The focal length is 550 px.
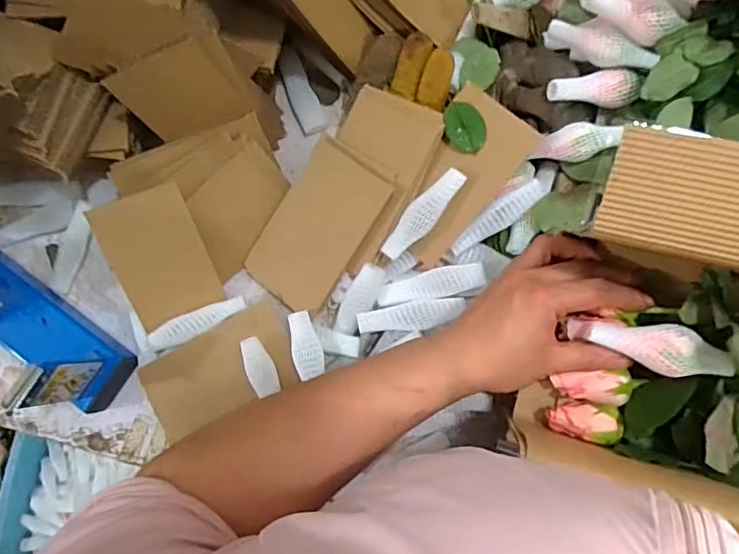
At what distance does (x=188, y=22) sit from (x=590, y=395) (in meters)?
0.39

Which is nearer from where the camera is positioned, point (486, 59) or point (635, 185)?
point (635, 185)

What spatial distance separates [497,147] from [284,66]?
23.0 cm

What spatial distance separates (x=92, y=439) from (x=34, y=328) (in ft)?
0.40

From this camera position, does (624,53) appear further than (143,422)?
No

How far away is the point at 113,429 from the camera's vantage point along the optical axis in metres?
0.54

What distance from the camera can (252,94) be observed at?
472 millimetres

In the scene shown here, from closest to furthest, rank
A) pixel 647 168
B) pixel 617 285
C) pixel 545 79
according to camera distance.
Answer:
pixel 647 168 → pixel 617 285 → pixel 545 79

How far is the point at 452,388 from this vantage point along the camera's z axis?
0.35m

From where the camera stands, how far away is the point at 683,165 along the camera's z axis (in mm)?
273

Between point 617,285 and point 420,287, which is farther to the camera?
point 420,287

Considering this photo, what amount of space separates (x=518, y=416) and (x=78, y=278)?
0.44 metres

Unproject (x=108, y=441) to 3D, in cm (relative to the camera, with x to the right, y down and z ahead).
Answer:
(-25.8, 16.3, 53.8)

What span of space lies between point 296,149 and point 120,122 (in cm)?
15.9

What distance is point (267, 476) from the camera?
31.7cm

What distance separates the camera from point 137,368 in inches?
20.46

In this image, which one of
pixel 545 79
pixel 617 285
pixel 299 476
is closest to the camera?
pixel 299 476

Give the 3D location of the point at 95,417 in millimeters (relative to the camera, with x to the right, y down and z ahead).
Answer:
(-266, 136, 529)

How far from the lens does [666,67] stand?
0.41m

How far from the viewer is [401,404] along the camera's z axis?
0.34 m

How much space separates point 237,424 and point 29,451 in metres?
1.11

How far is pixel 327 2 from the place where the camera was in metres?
0.44

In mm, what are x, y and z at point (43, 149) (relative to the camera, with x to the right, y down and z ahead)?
(-263, -103, 440)
